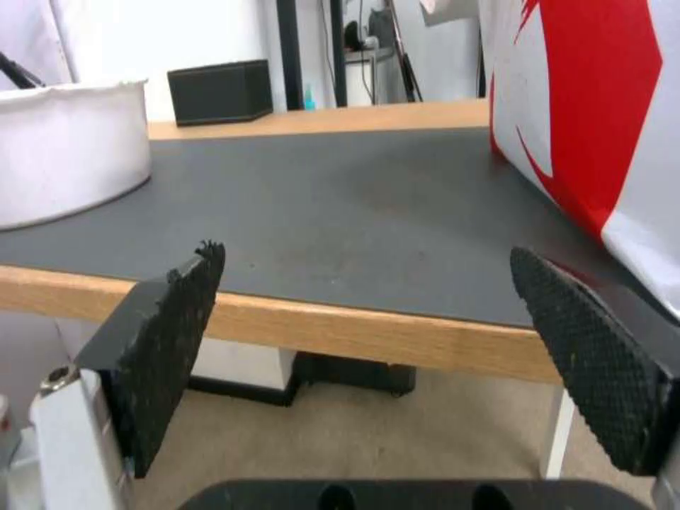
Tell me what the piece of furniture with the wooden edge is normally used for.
Putting things on
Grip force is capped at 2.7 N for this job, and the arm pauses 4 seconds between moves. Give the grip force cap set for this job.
2.7 N
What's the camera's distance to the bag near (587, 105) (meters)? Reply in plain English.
Roughly 0.180 m from the viewpoint.
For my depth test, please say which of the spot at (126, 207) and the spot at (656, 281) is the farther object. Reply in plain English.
The spot at (126, 207) is the farther one.
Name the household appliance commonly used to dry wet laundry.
A tumble dryer
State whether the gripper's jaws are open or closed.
Open
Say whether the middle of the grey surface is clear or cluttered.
Clear
